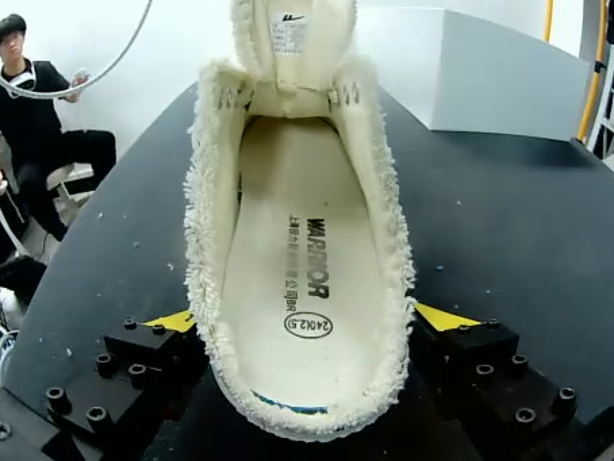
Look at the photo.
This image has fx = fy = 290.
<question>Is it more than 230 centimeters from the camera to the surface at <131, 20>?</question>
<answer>no</answer>
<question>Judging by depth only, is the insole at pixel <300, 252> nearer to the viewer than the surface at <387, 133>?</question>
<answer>yes</answer>
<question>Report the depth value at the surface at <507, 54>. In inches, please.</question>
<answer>8.8 inches</answer>
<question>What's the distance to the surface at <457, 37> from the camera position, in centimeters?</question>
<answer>21.6 centimeters</answer>
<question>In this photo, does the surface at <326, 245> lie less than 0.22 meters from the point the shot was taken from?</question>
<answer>yes</answer>
